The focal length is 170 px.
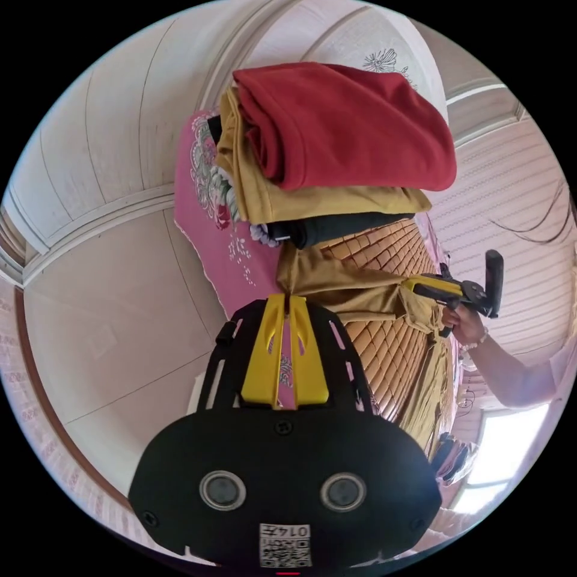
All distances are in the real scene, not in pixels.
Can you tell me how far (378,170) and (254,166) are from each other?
5.33 inches

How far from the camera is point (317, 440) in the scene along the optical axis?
4.2 cm

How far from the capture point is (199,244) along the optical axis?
0.43 m

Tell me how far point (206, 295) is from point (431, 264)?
3.892ft

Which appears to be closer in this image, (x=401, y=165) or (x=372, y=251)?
(x=401, y=165)

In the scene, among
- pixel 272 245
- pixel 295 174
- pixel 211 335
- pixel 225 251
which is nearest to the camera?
pixel 295 174

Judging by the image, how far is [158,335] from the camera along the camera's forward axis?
1.808ft

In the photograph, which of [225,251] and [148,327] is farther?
[148,327]

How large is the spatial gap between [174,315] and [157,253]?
0.964 feet

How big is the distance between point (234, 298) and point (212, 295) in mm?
385

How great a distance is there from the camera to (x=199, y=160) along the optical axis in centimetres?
23.9

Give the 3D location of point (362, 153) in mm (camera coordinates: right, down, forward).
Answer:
(74, -145, 128)

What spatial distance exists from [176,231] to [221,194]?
64.1 centimetres

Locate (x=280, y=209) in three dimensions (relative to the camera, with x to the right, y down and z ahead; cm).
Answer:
(-0.9, -8.1, 14.9)

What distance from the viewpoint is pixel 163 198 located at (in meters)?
0.62

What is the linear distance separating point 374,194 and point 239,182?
0.17m

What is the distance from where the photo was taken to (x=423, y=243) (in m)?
0.76

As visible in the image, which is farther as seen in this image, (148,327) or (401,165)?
(148,327)

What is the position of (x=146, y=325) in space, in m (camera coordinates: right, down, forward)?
(-0.582, 0.123, 0.530)

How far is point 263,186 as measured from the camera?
0.454 feet

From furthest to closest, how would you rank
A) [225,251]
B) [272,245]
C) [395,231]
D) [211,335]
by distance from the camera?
[211,335] > [395,231] > [225,251] > [272,245]

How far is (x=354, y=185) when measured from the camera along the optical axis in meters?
0.15

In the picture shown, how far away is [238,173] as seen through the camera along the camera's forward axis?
0.14 metres
